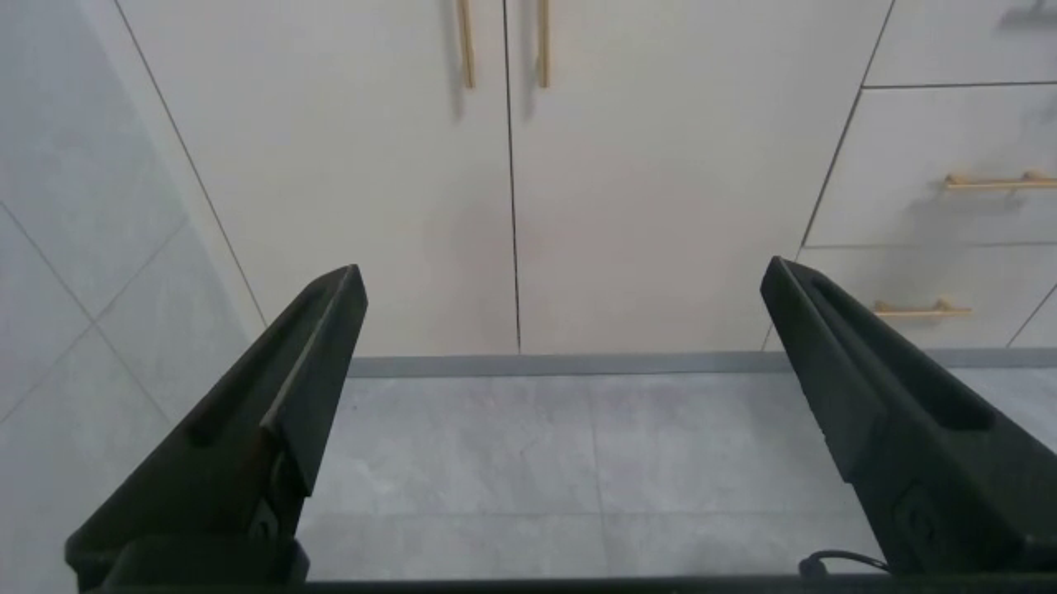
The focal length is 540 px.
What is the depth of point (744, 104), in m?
0.627
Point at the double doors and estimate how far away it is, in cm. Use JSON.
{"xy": [661, 182], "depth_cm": 69.8}
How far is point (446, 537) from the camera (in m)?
0.818
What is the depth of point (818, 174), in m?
0.689
